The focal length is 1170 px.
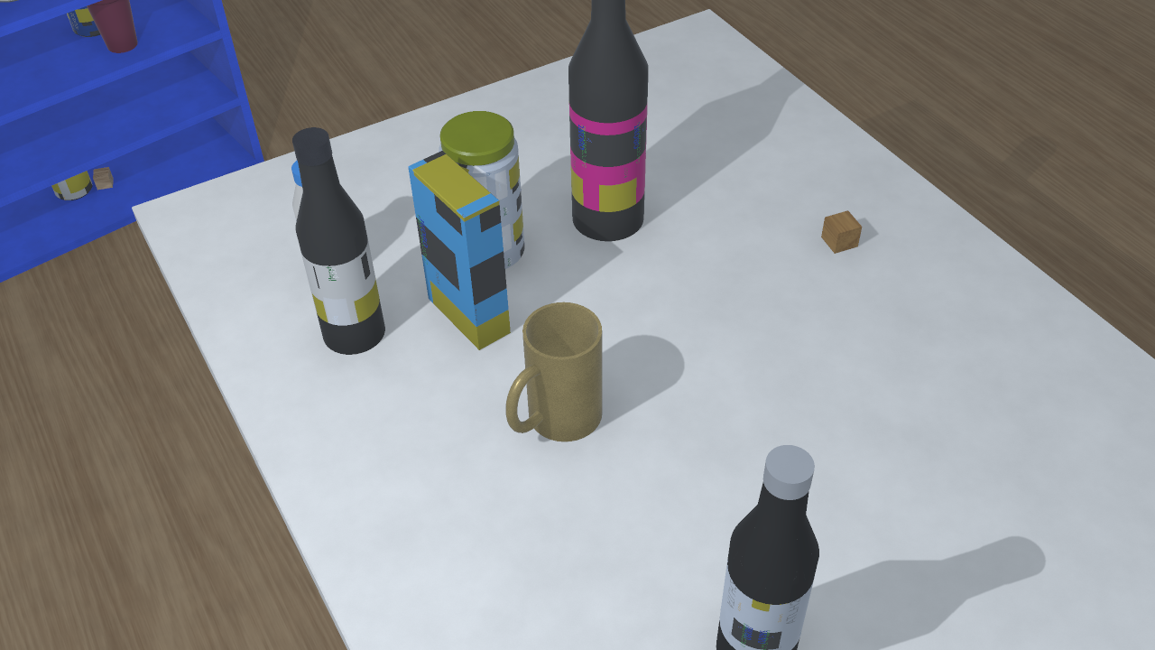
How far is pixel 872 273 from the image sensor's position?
1.171 metres

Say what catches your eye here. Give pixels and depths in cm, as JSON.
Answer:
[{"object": "bottle", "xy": [336, 251], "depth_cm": 101.4}]

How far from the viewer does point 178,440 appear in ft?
6.421

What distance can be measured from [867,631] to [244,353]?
61.6 cm

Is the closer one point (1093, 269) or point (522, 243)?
point (522, 243)

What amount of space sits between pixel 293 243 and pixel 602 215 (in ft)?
1.063

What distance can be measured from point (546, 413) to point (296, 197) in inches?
12.65

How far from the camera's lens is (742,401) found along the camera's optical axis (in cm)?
105.9

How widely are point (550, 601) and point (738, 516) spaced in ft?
0.570

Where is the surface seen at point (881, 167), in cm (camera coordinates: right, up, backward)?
(33.5, 17.4, -128.9)

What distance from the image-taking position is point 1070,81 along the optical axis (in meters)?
2.627

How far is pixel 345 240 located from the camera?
1.011m

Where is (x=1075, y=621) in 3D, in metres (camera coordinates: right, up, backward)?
(0.384, -0.228, -0.900)

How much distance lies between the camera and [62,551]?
5.934 feet

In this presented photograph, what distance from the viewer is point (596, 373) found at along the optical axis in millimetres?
989

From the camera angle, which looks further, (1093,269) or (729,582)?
(1093,269)

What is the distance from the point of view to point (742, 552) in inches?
30.48

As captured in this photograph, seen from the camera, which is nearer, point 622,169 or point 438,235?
point 438,235
